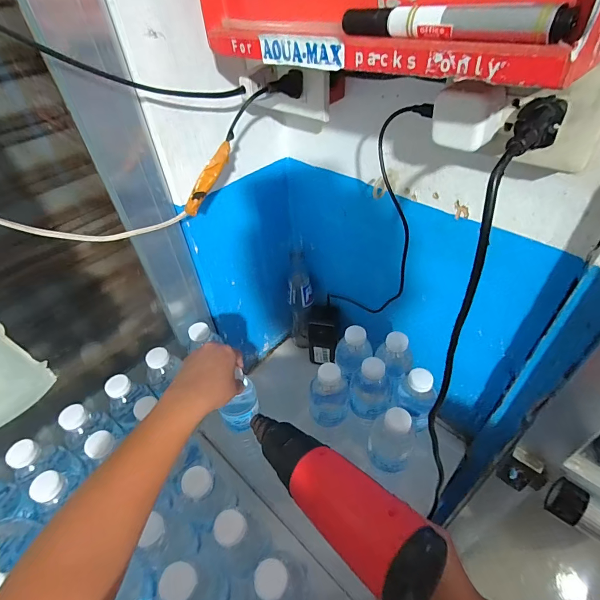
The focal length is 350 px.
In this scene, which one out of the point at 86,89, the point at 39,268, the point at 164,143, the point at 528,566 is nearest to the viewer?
the point at 86,89

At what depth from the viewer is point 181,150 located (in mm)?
413

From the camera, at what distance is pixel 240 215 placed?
0.53m

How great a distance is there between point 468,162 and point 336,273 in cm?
29.0

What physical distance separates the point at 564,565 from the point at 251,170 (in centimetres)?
146.1

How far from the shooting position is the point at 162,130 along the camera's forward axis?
15.15 inches

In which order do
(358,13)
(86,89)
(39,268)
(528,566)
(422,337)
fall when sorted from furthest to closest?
(528,566) → (39,268) → (422,337) → (86,89) → (358,13)

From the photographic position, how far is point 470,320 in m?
0.47

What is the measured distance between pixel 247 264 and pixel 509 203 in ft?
1.25

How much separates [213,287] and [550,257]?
44.1cm

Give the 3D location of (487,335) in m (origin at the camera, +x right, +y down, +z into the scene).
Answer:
(0.248, 0.046, 0.463)

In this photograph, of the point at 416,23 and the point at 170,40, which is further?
the point at 170,40

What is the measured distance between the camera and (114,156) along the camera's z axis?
0.38 m

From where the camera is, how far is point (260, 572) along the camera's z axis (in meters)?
0.32

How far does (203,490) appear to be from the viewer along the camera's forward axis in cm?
38.2

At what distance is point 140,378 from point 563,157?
2.845 feet

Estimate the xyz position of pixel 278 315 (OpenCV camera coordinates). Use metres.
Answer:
(-0.046, 0.033, 0.730)

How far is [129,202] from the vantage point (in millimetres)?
414

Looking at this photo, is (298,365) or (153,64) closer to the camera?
(153,64)

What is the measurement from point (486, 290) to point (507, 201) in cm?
11.9

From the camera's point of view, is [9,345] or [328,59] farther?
[9,345]

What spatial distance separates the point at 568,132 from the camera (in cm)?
25.4

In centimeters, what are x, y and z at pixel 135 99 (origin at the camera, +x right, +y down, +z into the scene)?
(-17.2, -21.0, 36.7)
